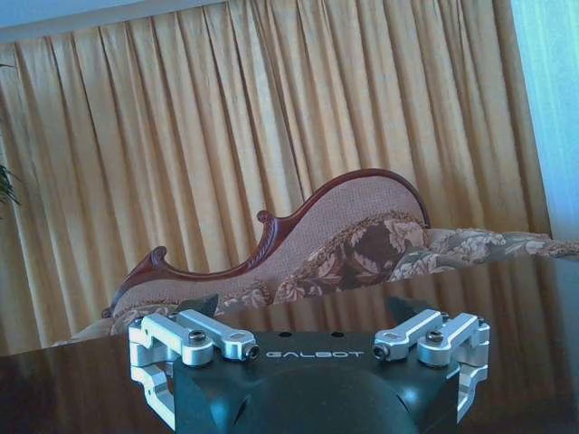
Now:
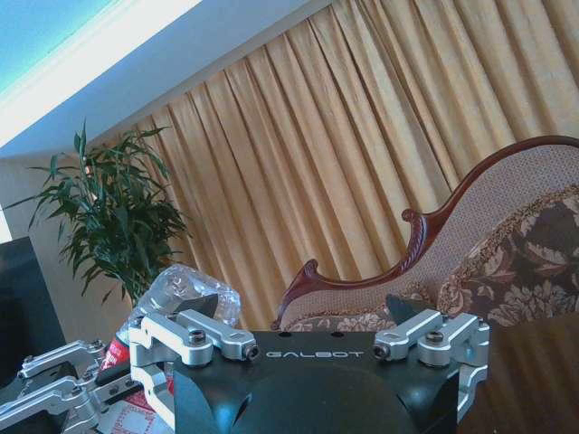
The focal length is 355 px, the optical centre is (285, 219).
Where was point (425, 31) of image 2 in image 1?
[307, 57]
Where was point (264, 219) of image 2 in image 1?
[116, 199]
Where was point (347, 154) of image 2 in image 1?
[217, 150]
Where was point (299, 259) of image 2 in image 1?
[148, 245]
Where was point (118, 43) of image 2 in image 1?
out of view
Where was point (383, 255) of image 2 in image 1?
[234, 251]
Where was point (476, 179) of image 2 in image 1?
[325, 194]
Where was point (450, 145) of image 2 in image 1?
[311, 163]
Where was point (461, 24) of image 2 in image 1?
[336, 61]
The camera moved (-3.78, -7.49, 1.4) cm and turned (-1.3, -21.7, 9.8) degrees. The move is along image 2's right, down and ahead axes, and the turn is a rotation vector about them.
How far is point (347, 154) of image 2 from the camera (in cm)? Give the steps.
In image 1: (217, 150)
Lens distortion: small
Without the rotation = (217, 150) rotated by (1.3, 21.7, -9.8) degrees = (341, 143)
Parallax in y = 143 − 154 = -11 px
Pixels from centre = 143 − 219 = -76 px
Depth = (focal length × move down − pixels from centre × move ahead) ÷ parallax = (355 × (-7.49) − (-76) × 1.4) ÷ (-11) = (-2658.95 − (-106.4)) ÷ (-11) = -2552.55 ÷ (-11) = 232.1 cm
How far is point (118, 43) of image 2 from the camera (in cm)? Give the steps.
In image 1: out of view, so can't triangulate
Estimated depth ≈ 185.3 cm
